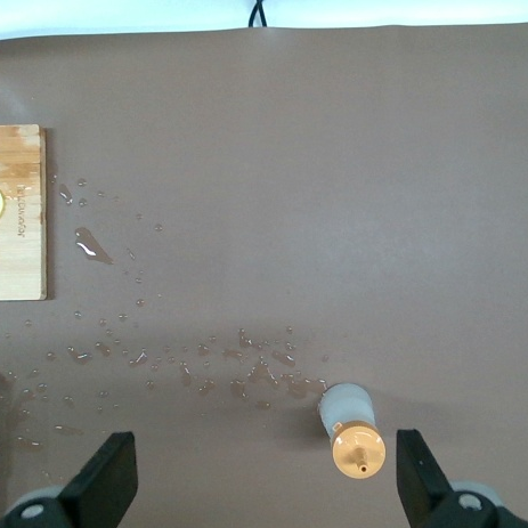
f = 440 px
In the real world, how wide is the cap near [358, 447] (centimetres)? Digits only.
5.3
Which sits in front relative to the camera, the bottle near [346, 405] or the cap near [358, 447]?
cap
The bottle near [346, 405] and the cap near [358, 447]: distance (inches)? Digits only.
3.2
